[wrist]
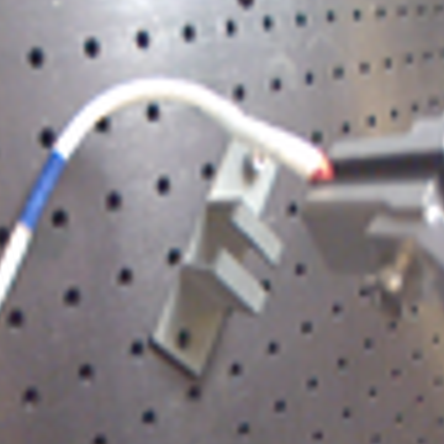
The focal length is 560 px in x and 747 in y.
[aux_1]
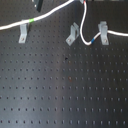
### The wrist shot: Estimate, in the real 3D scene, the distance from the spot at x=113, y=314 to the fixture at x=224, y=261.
49mm

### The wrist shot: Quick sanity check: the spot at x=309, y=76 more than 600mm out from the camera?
No

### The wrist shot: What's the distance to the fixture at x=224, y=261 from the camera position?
224mm

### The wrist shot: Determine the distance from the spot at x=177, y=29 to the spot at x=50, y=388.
129mm

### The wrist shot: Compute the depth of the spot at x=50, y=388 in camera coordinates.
211mm

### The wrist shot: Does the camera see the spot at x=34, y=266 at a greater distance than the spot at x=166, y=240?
No

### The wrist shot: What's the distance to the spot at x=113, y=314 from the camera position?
227mm

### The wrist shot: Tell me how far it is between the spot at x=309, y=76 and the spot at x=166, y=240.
111mm

